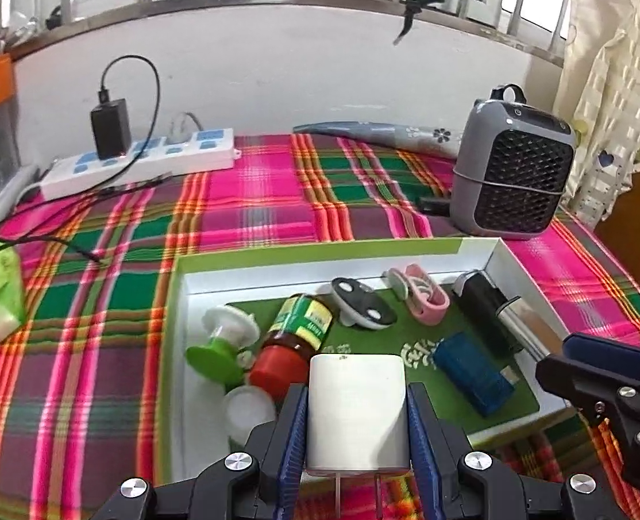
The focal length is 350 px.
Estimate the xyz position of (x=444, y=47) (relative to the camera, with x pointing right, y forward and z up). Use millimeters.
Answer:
(219, 552, 408)

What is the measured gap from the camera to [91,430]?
0.502 feet

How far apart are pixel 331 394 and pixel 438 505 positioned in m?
0.050

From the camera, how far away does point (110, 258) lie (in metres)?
0.264

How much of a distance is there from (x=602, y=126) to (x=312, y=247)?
0.650 metres

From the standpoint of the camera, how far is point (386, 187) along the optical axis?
0.376 m

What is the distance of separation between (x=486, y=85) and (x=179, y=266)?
2.279ft

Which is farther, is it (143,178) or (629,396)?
(143,178)

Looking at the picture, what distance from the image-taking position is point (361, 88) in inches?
22.75

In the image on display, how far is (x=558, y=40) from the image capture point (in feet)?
1.878

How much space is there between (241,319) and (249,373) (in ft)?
0.100

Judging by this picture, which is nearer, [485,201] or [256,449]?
[256,449]

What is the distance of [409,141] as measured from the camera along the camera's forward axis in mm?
447

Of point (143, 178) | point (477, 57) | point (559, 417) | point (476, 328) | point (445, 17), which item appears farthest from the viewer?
point (477, 57)

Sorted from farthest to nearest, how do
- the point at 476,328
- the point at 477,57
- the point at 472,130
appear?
the point at 477,57 → the point at 472,130 → the point at 476,328

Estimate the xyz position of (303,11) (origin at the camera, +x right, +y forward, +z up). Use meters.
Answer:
(-0.036, 0.469, 0.403)

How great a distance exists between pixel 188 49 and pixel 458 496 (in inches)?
23.94

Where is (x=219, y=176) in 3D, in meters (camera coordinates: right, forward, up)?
(-0.111, 0.374, 0.093)

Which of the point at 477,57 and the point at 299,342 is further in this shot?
the point at 477,57

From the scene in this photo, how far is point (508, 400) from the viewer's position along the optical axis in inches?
7.15

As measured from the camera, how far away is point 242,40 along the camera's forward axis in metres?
0.477

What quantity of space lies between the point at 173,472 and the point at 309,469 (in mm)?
79

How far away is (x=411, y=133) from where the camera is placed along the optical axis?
44.2 cm
